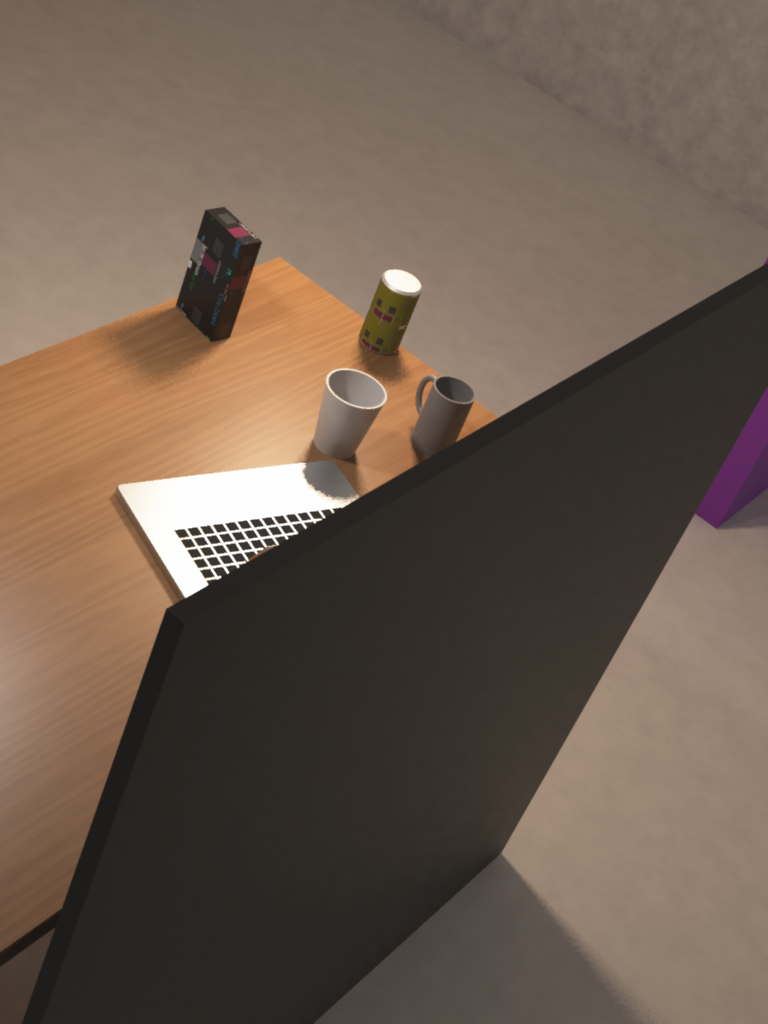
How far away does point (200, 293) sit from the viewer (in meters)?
2.716

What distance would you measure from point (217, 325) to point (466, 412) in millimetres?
397

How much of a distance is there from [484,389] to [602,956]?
1.605 m

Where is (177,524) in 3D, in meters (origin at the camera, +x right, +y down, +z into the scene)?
(-0.270, 0.016, 2.367)

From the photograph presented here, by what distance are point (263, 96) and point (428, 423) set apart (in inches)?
103.48

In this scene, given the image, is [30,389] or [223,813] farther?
[30,389]

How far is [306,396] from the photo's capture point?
8.862 feet

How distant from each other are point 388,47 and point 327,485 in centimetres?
333.3

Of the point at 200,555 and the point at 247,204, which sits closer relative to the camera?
the point at 200,555

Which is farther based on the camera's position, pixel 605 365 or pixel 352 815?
pixel 352 815

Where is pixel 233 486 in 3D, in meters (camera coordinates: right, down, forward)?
(-0.205, -0.035, 2.465)

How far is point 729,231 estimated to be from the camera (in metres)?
5.365

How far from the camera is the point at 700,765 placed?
11.547 ft

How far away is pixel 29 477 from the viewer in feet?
7.746

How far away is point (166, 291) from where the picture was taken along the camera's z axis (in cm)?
415.8

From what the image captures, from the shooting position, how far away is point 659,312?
4848mm

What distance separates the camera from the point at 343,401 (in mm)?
2534
